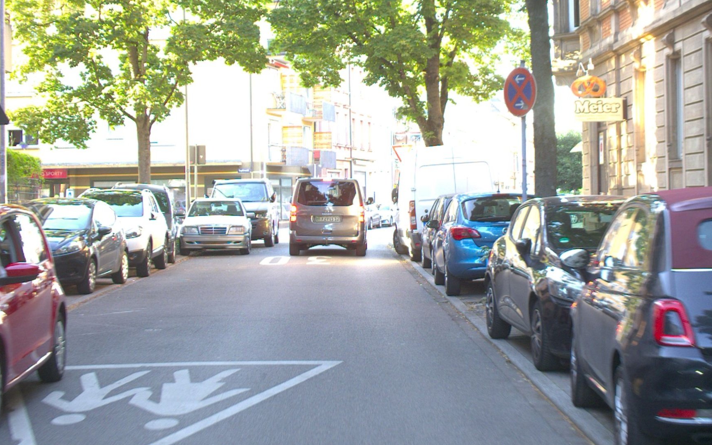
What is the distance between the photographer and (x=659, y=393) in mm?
6953

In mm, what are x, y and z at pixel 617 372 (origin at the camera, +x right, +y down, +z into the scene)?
(1449, 825, 7804)

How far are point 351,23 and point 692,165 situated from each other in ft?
35.0

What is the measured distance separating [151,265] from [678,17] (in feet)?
36.1

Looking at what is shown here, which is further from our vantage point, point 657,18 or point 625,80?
point 625,80

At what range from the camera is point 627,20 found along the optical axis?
31367 mm

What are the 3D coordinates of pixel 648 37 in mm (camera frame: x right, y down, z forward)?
(6041, -3808, 29094)

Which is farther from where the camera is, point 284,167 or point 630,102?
point 284,167

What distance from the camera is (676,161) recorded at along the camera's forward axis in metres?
27.3

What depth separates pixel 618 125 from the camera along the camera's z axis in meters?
30.6

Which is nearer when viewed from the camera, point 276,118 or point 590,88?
point 590,88

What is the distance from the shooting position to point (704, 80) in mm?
25074

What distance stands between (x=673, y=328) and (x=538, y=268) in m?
4.96

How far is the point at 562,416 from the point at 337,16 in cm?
2411

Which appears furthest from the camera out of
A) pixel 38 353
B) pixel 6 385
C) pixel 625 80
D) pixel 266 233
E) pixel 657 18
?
pixel 266 233

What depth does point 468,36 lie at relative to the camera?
1345 inches

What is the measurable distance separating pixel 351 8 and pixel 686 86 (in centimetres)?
901

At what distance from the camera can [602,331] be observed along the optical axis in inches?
329

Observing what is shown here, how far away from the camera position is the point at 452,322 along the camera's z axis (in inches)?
663

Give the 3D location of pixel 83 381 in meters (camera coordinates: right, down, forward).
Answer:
(-2.23, 1.29, 11.54)

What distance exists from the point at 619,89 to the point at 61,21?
1629 cm

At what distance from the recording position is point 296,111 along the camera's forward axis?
238 feet

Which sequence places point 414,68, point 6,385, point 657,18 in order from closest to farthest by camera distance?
1. point 6,385
2. point 657,18
3. point 414,68
